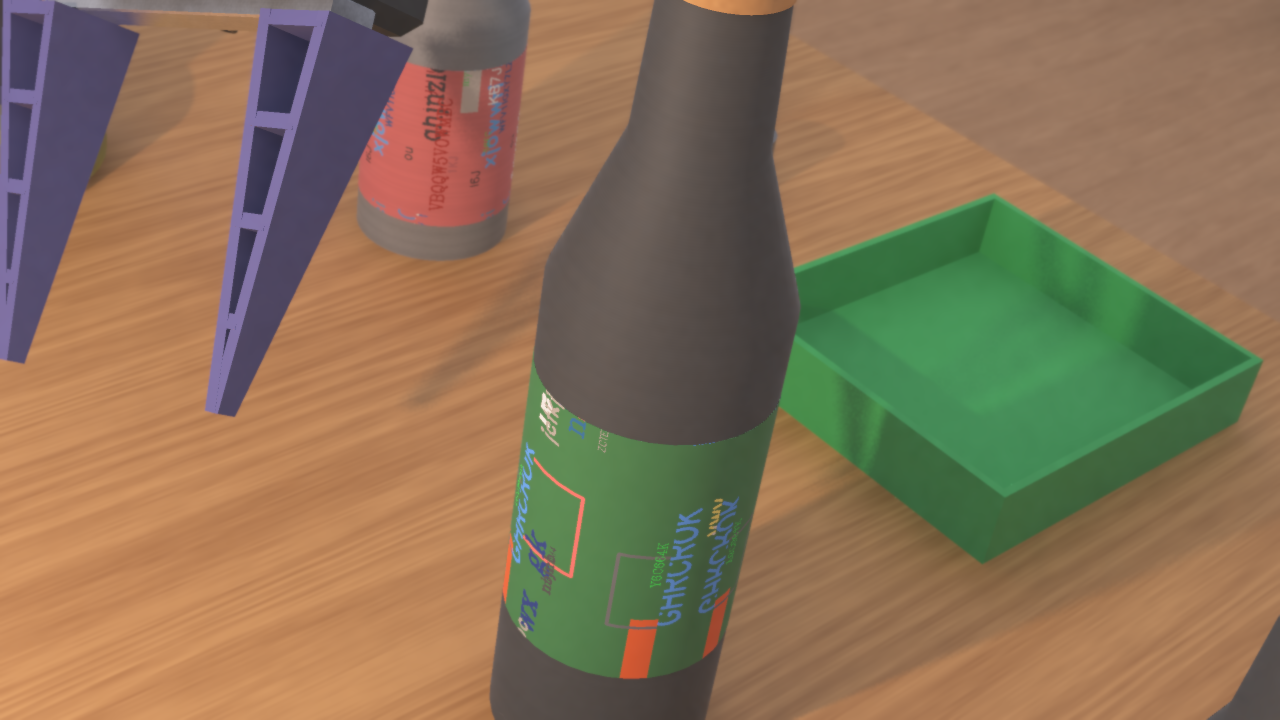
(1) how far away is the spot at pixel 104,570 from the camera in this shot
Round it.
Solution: ~51 cm
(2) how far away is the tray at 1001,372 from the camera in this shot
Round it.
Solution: ~65 cm
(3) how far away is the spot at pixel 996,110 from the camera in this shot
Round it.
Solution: ~244 cm
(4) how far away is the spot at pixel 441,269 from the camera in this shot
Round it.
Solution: ~66 cm
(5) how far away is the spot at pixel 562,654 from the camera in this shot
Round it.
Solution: ~45 cm
